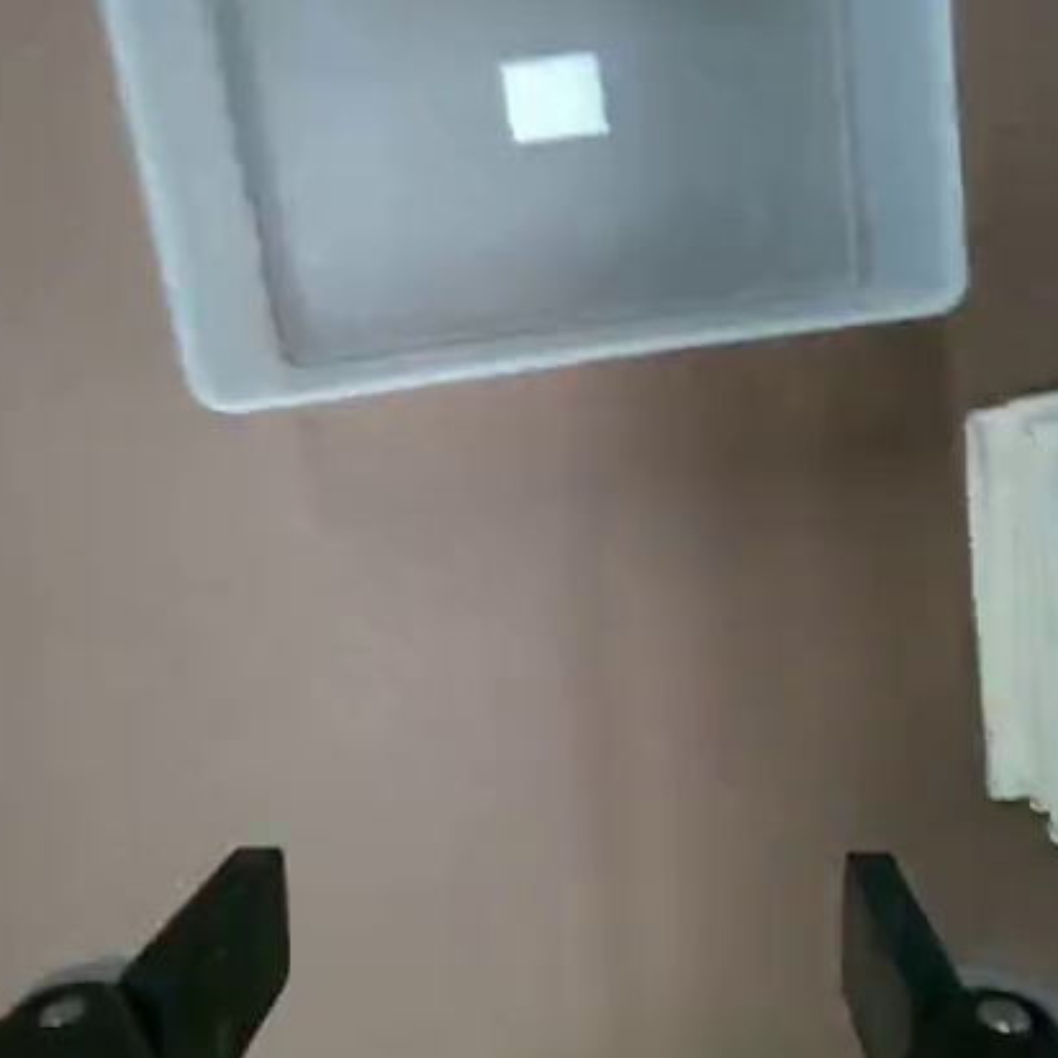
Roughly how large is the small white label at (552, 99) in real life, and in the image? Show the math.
Physical span ≈ 4.5 cm
Endpoints: (507, 105), (602, 93)
Span in pixels = √((602 - 507)² + (105 - 93)²) = 96 px
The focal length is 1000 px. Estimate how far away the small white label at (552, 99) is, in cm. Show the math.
Distance from the camera = focal length · physical span / span in pixels = 1000 · 4.5 / 96 = 46.9 cm
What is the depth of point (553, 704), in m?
0.545
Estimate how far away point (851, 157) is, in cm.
49.0
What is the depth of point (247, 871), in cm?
13.3
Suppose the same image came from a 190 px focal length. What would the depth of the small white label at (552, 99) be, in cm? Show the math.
Distance from the camera = focal length · physical span / span in pixels = 190 · 4.5 / 96 = 8.9 cm
